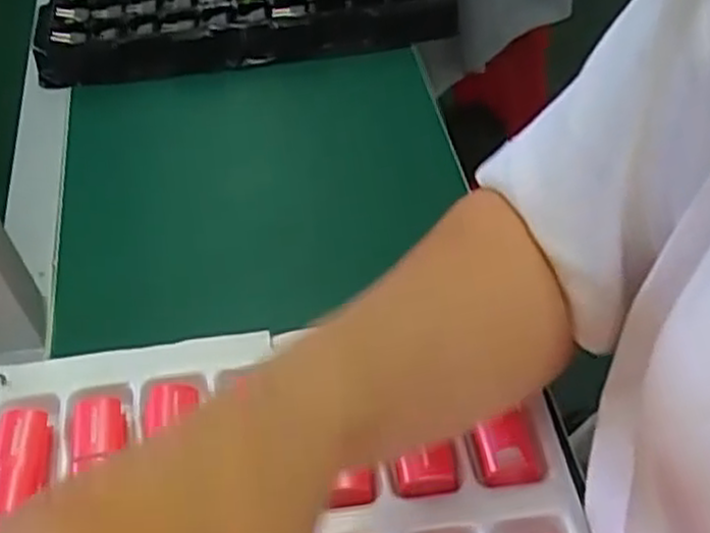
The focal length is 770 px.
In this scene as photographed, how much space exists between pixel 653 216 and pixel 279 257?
1.487 ft

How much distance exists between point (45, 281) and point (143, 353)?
120 mm

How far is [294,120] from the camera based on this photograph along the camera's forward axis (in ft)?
2.117

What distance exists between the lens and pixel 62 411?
0.445 meters

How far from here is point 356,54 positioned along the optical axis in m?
0.642

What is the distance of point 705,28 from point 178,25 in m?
0.492

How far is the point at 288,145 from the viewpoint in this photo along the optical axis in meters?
0.654

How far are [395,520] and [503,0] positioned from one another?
71.8cm

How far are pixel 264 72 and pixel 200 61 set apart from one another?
0.185 ft

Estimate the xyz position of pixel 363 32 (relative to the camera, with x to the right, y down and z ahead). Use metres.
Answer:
(0.005, -0.193, 0.637)

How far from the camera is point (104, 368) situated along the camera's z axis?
45.0cm

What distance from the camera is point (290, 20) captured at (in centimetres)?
64.8

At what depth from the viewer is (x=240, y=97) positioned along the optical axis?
0.644m

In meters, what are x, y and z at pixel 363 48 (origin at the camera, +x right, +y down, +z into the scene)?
(0.005, -0.182, 0.643)

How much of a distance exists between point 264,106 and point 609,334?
37.6 centimetres

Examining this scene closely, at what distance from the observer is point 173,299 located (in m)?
0.711

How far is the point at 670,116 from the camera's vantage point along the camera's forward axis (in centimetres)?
28.0

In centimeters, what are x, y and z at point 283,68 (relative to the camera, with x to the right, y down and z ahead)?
(-6.1, -16.6, 64.3)
